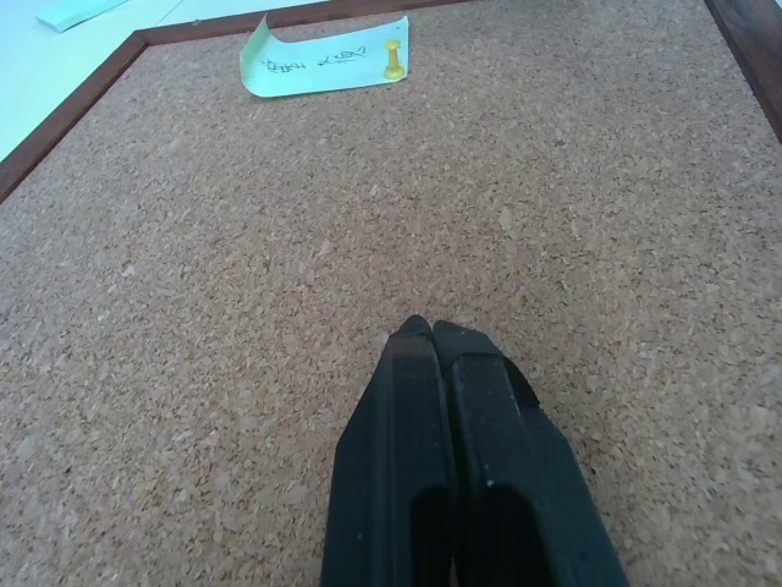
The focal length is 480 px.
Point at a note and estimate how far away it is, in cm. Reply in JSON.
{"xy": [351, 60], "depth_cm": 19.6}
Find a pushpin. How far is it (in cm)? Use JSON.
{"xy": [395, 72], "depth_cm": 18.2}
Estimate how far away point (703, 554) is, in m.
0.074
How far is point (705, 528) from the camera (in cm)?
7.6
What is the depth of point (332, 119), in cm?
17.2
